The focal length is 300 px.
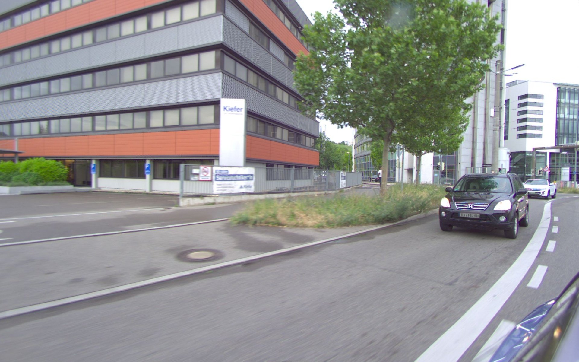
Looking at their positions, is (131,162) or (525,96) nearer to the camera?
(131,162)

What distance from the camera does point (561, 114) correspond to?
68.8m

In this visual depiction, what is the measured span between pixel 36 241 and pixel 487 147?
200 ft

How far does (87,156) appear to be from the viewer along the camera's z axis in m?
28.4

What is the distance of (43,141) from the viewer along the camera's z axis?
3095 centimetres

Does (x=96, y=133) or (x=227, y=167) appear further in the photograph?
(x=96, y=133)

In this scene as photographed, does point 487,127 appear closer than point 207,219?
No

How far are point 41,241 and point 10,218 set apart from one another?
136 inches

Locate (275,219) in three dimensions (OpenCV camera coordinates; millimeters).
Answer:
(-284, 1164, 8632)

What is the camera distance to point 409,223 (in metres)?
9.97

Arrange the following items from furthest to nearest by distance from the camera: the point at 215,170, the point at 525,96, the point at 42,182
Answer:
the point at 525,96 → the point at 42,182 → the point at 215,170

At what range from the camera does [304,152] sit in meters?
37.1

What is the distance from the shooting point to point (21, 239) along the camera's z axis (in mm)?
6111

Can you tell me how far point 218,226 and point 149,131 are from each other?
64.0ft

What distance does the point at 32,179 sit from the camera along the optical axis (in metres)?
26.6

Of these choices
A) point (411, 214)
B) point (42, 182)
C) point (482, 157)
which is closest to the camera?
point (411, 214)

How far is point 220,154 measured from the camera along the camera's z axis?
14.5 m

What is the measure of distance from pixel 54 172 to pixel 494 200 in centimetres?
3311

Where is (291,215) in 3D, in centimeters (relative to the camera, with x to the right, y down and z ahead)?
(17, 112, 911)

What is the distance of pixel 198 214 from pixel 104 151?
2208 cm

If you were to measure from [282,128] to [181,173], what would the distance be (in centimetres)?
2126

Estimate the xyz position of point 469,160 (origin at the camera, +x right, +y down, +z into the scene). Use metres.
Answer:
(30.09, -2.61, 48.98)

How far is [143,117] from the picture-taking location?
84.6 feet
